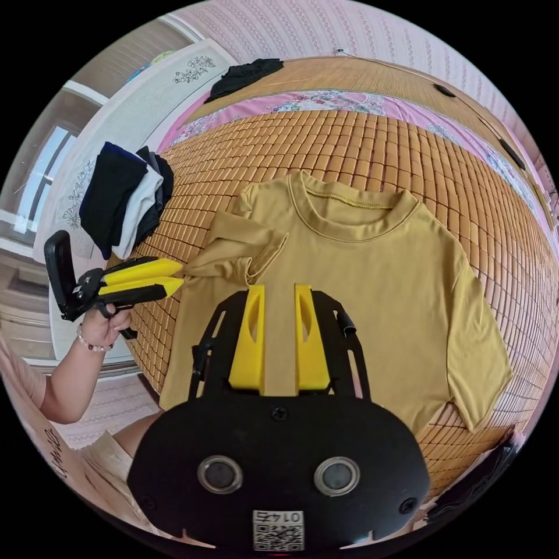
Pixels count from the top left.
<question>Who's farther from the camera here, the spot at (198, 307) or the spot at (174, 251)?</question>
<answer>the spot at (174, 251)</answer>
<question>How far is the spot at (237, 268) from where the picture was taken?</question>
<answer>about 9.2 in</answer>
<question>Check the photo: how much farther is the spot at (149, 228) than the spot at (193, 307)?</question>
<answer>about 3.2 in</answer>
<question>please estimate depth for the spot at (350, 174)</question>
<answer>about 7.8 in</answer>
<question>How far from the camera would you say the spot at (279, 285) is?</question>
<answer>about 8.4 in</answer>
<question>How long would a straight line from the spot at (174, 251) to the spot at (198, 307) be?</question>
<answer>about 6.0 in</answer>
